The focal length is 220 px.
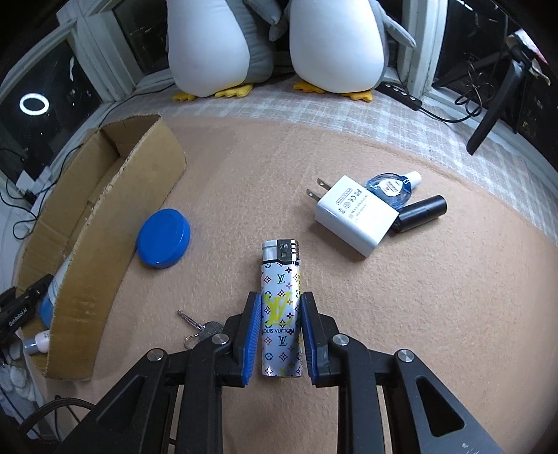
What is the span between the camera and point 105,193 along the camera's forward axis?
0.11 metres

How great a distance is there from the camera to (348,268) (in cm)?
13.8

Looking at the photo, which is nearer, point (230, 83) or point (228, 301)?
point (228, 301)

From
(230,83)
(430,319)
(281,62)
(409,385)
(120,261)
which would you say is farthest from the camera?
(281,62)

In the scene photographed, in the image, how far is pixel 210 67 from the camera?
20.6cm

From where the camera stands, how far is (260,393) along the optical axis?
0.368ft

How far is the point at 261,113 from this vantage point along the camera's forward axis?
224 mm

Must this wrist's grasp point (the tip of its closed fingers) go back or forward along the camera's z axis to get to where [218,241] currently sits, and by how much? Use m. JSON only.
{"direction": "forward", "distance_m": 0.030}

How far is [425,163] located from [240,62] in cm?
25.5

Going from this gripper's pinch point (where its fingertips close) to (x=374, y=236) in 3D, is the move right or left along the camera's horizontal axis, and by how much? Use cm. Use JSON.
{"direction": "right", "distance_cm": 5.6}

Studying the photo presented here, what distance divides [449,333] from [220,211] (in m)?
0.20

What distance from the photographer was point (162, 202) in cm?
17.8

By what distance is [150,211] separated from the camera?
0.548 ft

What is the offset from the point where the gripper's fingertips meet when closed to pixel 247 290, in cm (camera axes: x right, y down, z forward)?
(-2.3, -0.5, 1.2)

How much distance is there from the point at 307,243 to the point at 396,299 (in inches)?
2.88

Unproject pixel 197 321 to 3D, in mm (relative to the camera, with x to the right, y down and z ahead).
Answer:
(-57, 55, 136)

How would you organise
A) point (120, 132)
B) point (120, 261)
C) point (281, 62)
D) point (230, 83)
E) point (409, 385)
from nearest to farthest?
point (409, 385)
point (120, 261)
point (120, 132)
point (230, 83)
point (281, 62)

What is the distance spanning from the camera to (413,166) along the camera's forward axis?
0.17 meters

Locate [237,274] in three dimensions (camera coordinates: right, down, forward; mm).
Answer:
(-29, 22, 146)

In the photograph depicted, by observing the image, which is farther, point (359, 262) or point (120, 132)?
point (120, 132)

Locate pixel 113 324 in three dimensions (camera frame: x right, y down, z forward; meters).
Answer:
(-0.149, 0.073, 0.141)

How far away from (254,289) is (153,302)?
85 mm

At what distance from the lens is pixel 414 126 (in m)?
0.19

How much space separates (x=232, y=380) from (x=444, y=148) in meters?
0.28

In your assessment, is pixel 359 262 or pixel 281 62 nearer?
pixel 359 262

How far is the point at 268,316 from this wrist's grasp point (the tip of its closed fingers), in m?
0.02

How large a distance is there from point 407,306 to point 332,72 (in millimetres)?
249
